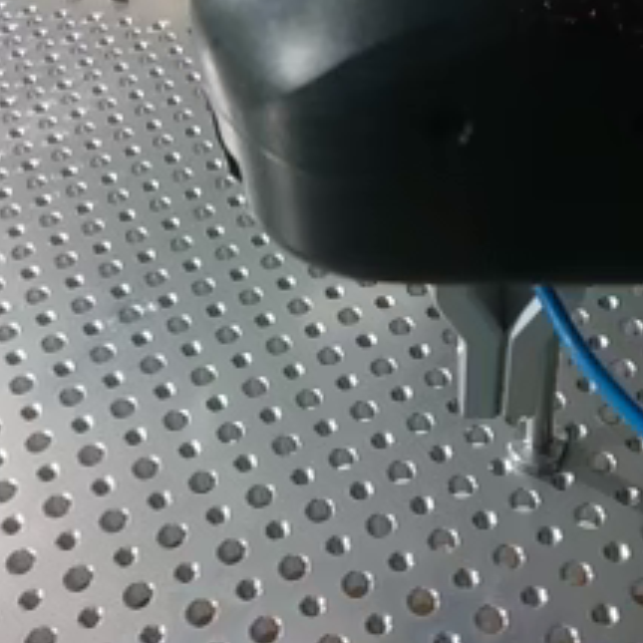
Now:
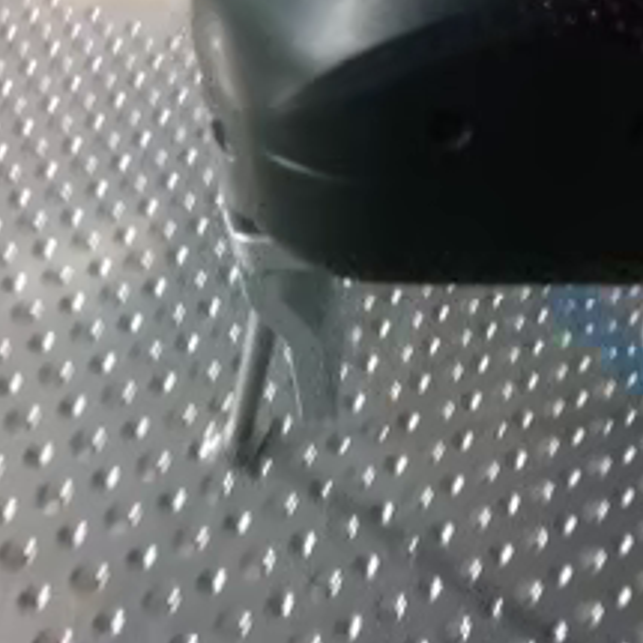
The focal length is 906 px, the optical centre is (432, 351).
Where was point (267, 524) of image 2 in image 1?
[579, 534]
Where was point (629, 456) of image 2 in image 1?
out of view
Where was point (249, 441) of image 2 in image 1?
[548, 449]
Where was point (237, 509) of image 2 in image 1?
[548, 521]
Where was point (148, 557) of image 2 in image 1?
[473, 574]
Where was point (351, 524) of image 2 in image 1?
out of view
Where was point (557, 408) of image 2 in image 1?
out of view
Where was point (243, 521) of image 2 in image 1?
[556, 533]
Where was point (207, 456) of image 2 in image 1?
[511, 469]
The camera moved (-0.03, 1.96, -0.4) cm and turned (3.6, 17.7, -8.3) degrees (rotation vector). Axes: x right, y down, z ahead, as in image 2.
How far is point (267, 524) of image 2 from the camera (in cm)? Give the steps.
Same point in image 1: (579, 534)
Lens distortion: small
With the camera's turn undone = (579, 534) rotated by (-3.6, -17.7, 8.3) degrees = (265, 594)
Parallax in y = 594 - 524 = 70 px
Pixels from centre = 594 - 351 = 243 px
Depth = (focal length × move down - pixels from centre × move ahead) / parallax = (906 × 1.96 - 243 × (-0.4)) / 70 = (1775.76 - (-97.2)) / 70 = 1872.96 / 70 = 26.8 cm
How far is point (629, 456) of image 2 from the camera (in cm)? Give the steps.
Same point in image 1: out of view, so can't triangulate
Depth ≈ 33.4 cm
